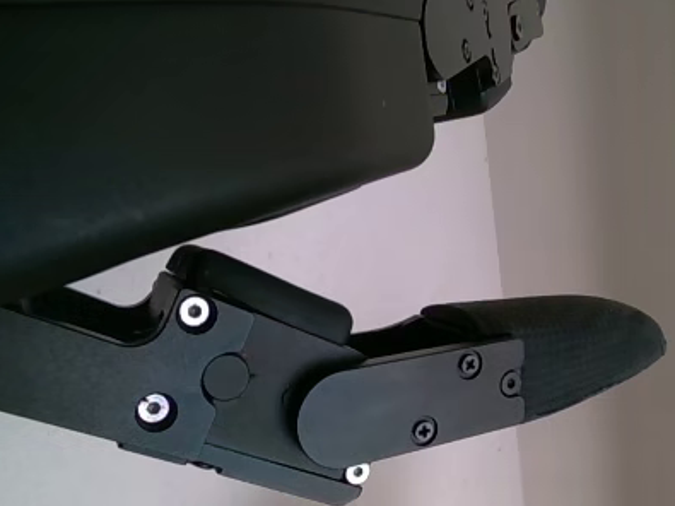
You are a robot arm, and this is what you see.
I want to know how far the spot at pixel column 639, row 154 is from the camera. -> 34.3 centimetres
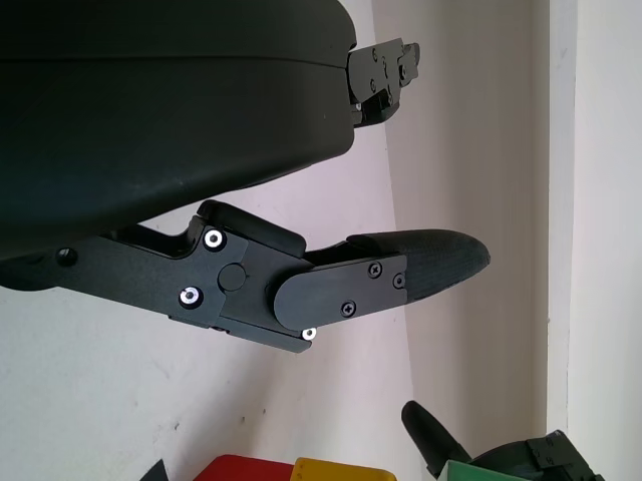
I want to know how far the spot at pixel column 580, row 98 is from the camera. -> 30.4 centimetres
